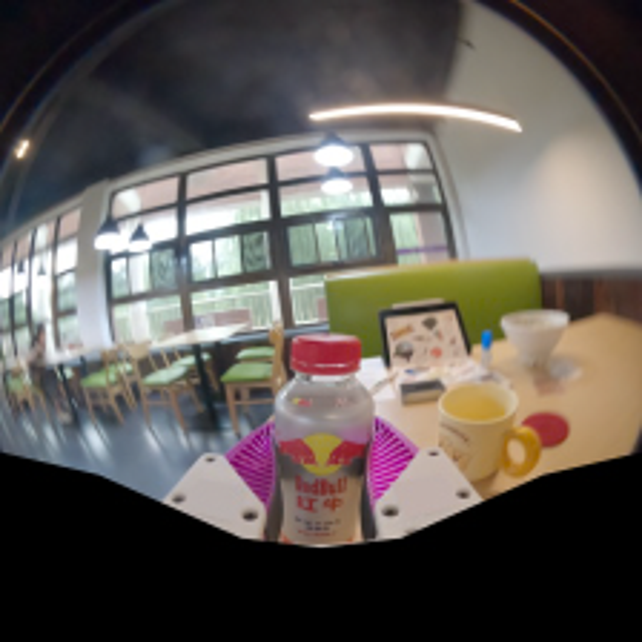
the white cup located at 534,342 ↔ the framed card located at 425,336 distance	0.3 m
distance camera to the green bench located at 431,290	1.3 m
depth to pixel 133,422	1.8 m
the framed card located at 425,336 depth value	0.7 m
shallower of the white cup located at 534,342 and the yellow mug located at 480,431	the yellow mug
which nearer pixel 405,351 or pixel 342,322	pixel 405,351
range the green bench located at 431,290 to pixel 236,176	3.0 m
